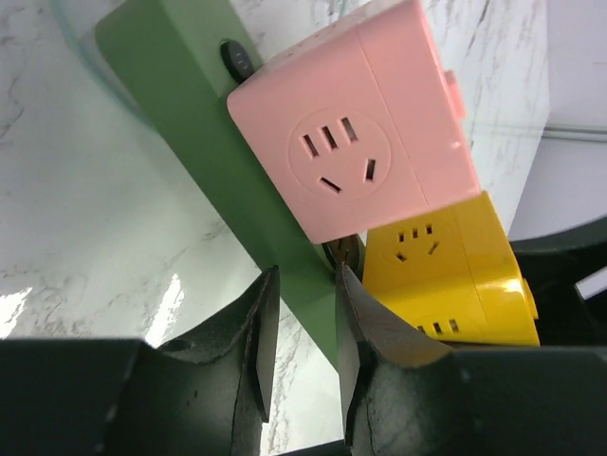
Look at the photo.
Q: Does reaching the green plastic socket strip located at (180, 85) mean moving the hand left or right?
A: left
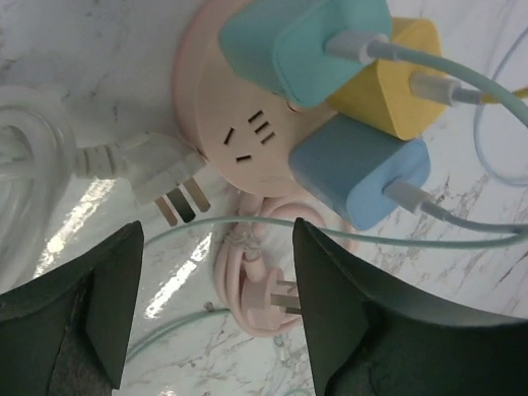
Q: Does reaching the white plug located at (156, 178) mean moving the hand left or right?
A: left
